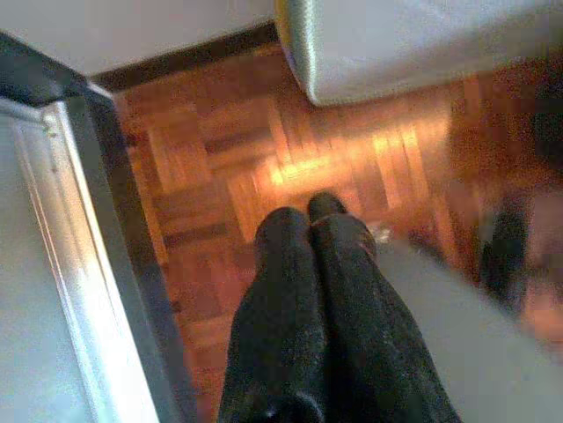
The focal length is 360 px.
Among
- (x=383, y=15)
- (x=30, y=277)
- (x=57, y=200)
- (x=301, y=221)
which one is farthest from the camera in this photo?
(x=57, y=200)

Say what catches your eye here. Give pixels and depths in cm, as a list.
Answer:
- wooden parquet floor (219,177): 67.4 cm

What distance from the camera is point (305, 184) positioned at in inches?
26.08

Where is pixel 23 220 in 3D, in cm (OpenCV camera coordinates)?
(-36.5, 1.4, 50.3)

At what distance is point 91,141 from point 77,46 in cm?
14.2

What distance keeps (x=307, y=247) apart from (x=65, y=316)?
1.929 ft

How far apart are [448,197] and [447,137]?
0.11m

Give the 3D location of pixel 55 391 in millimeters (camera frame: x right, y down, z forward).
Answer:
(-313, 249, 494)

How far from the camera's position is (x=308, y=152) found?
2.148 ft

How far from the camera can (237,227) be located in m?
0.68

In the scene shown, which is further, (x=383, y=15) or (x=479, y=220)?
(x=479, y=220)

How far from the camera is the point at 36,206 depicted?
53.1cm

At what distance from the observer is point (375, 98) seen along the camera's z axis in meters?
0.63

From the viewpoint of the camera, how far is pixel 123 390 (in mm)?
598

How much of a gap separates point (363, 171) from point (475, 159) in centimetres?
19.7

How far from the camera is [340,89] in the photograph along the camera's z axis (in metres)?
0.61

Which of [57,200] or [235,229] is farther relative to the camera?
[235,229]

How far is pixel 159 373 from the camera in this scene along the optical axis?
620 millimetres
